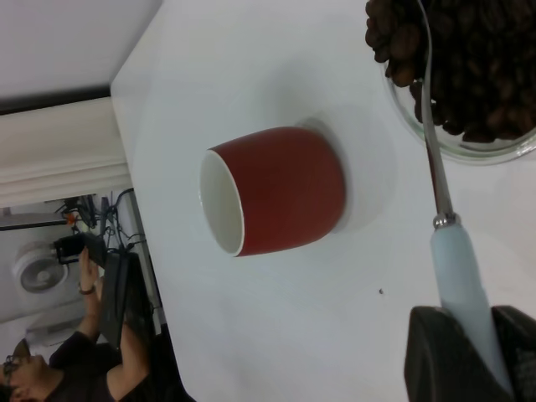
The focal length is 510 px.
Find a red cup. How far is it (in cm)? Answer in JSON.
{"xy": [272, 183], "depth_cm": 33.8}
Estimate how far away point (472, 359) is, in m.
0.10
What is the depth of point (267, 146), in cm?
35.2
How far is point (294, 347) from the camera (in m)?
0.52
